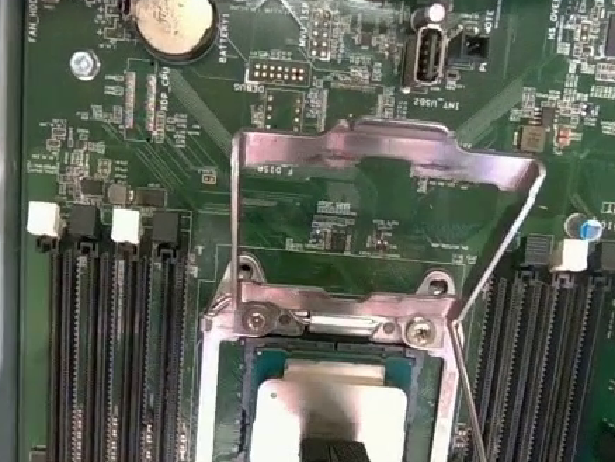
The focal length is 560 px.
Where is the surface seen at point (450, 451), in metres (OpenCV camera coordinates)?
(0.044, 0.068, 0.168)

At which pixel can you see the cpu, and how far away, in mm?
[320,400], 157 mm

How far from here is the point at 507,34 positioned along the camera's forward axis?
0.156 m

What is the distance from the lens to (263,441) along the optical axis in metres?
0.158

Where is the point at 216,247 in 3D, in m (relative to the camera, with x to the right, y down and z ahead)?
(-0.026, 0.005, 0.158)

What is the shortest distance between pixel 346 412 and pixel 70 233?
8.9cm

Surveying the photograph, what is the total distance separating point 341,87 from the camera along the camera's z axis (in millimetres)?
155

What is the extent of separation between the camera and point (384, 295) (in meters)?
0.162

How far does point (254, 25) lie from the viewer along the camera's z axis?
152mm

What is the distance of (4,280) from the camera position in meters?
0.150

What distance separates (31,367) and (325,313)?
87 millimetres

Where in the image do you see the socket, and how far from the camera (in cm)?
(249, 429), 16.0 cm

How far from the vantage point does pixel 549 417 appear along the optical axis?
0.548ft

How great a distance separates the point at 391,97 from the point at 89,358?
11.4cm

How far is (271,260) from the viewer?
16.0 centimetres
